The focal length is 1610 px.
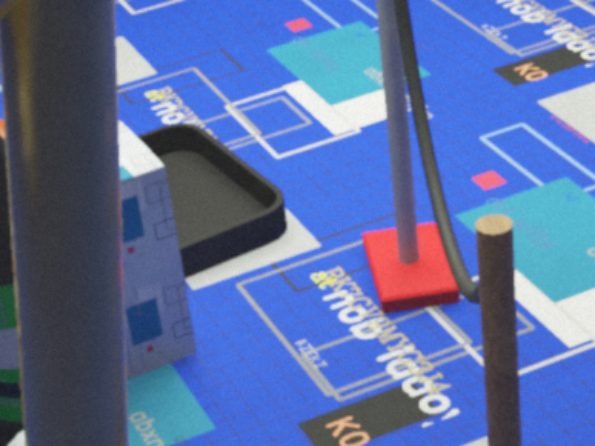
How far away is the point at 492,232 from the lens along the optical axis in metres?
0.820

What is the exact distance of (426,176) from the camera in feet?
3.392

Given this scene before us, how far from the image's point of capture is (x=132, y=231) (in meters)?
1.123

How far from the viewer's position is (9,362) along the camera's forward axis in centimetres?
105.6

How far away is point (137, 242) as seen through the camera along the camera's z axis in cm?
112.8

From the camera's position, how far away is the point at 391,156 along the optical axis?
1194mm

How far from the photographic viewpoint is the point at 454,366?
1152 mm
